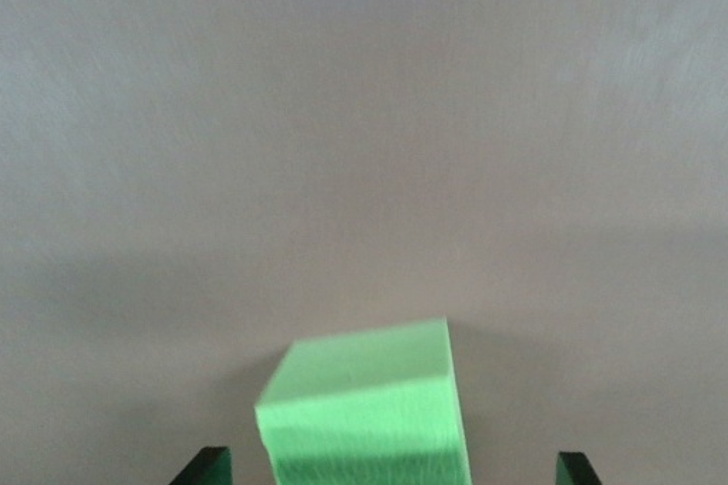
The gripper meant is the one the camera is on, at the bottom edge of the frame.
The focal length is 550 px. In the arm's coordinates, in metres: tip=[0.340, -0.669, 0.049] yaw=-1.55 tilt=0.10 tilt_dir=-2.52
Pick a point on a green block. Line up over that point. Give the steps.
Green block: at (360, 424)
Spot straight below the gripper: (395, 479)
Gap right in the picture: about -0.010 m
Gap up in the picture: about 0.019 m
Picture right, in the arm's axes = (cos(yaw), sin(yaw)) = (cos(-1.55), sin(-1.55)) = (0.021, -1.000)
Picture up, in the arm's axes = (-sin(yaw), cos(yaw)) = (1.000, 0.021)
Move = gap right * picture right + gap up * picture up = -0.010 * (0.021, -1.000) + 0.019 * (1.000, 0.021) = (0.019, 0.010) m
New position = tip + move = (0.340, -0.669) + (0.019, 0.010) = (0.359, -0.659) m
Length of the move = sqrt(0.019^2 + 0.010^2) = 0.021 m
Lined up before the move (within 0.02 m)? 0.021 >= 0.02, so no
